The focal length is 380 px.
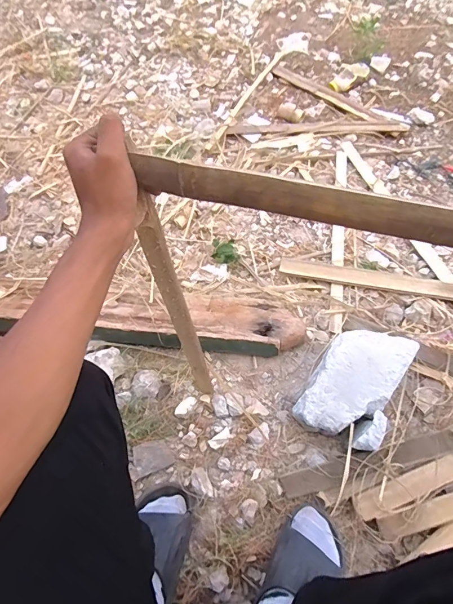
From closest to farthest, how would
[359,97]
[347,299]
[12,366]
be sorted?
1. [12,366]
2. [347,299]
3. [359,97]

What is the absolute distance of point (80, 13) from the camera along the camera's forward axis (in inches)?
59.44

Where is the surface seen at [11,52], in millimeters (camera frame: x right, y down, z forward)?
(-795, -925, 1414)

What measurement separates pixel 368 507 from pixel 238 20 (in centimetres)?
156.5

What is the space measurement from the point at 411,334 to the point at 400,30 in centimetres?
111.5

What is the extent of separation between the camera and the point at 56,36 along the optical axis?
1.428m

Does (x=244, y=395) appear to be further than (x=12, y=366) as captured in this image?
Yes

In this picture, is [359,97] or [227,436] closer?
[227,436]

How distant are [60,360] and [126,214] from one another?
141 millimetres

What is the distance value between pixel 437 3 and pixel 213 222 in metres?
1.227

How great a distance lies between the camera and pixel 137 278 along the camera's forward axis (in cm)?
89.6

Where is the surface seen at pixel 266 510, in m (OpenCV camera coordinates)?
(0.067, 0.345, 0.634)

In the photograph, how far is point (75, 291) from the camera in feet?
1.061

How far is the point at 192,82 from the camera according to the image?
124.6cm

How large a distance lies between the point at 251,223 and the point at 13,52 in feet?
3.959

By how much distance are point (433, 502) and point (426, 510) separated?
2.1 centimetres

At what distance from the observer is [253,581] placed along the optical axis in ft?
1.935

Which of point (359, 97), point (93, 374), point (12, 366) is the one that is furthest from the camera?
point (359, 97)

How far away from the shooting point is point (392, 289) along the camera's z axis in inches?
33.04

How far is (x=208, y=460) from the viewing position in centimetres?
68.7

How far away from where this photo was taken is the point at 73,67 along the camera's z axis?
1.323 m

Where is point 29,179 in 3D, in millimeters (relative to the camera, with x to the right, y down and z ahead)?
(-547, -339, 1058)
